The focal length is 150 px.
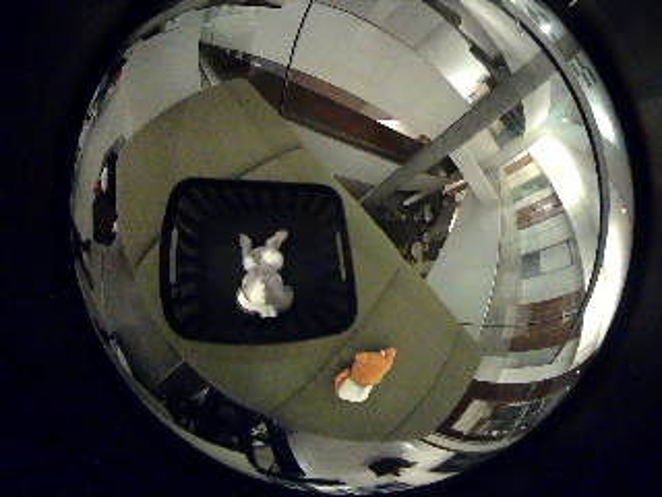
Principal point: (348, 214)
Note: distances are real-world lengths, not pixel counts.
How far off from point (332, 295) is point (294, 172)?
370 millimetres

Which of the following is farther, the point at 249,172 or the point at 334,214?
the point at 249,172

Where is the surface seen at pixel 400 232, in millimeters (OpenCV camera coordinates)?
(1590, 732, 4910)

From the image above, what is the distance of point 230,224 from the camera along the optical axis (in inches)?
13.08

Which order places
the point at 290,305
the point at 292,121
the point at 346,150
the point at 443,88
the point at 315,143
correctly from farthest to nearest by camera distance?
the point at 346,150 → the point at 315,143 → the point at 292,121 → the point at 443,88 → the point at 290,305

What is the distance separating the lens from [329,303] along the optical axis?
13.15 inches

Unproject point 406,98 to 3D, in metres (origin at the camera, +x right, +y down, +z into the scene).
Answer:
(1.047, -2.132, 2.459)

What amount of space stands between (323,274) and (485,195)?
5587 millimetres

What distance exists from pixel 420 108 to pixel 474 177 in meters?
2.845

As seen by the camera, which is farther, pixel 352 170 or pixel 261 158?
pixel 352 170

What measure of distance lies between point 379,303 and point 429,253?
5.077 meters

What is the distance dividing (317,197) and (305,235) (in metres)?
0.114

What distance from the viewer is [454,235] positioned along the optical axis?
3864 millimetres

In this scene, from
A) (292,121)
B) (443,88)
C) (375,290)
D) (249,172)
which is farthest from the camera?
(292,121)

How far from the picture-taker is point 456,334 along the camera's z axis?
53.4 centimetres

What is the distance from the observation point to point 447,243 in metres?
3.770

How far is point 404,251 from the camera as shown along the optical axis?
472.3cm

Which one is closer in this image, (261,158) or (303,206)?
(303,206)

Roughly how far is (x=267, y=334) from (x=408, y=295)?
46.6cm

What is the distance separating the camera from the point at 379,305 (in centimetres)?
43.9

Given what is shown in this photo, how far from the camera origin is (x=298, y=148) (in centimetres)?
51.6

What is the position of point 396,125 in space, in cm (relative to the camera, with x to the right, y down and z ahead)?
(124.7, -237.6, 392.5)

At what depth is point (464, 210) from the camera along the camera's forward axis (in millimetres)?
4501
